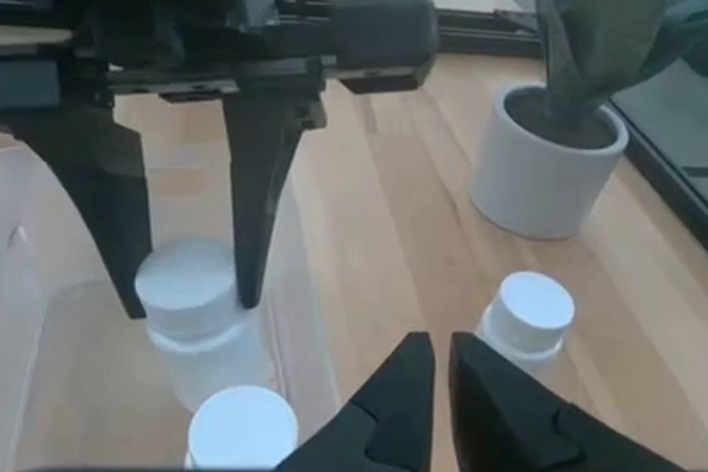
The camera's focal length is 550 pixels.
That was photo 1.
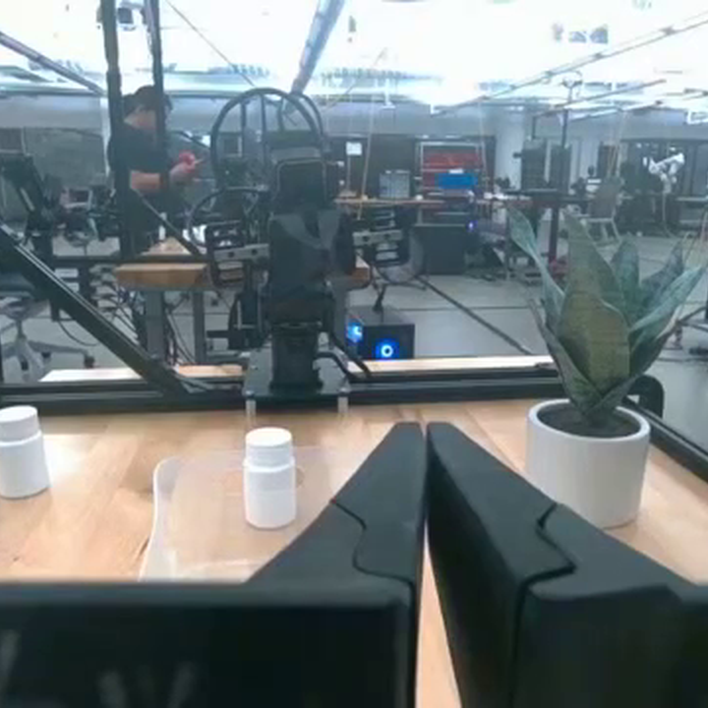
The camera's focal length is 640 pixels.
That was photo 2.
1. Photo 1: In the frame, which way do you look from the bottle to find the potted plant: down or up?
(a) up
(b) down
a
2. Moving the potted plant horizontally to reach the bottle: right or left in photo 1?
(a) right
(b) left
b
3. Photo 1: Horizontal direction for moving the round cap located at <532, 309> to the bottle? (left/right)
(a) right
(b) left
b
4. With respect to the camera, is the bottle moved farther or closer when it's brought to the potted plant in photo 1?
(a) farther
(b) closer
a
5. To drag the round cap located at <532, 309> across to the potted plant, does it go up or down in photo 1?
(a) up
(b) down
a
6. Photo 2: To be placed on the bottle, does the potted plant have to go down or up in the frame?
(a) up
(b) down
b
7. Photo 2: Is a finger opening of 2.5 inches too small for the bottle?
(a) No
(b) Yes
a
